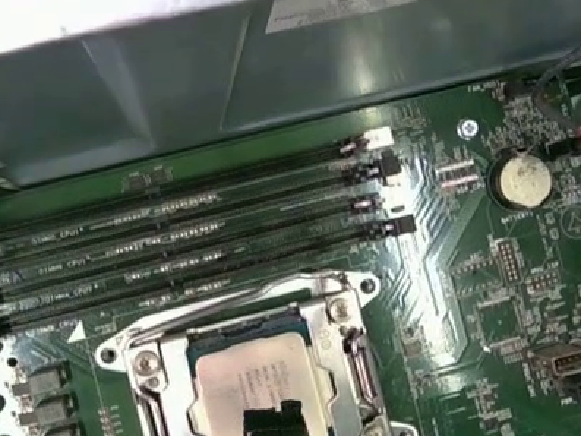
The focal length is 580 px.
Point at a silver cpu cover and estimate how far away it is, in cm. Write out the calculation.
Location: (196, 367)
Edge pixels: (141, 422), (374, 365)
Size in the image = √((374 - 141)² + (422 - 365)²) = 240 px
Physical size ≈ 8.3 cm
Distance = focal length × physical size / size in the image = 580 × 8.3 / 240 = 20.1 cm
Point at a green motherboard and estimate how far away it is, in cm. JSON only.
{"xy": [444, 193], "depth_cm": 21.4}
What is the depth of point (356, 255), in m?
0.210
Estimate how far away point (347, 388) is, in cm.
20.1
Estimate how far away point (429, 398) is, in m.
0.210
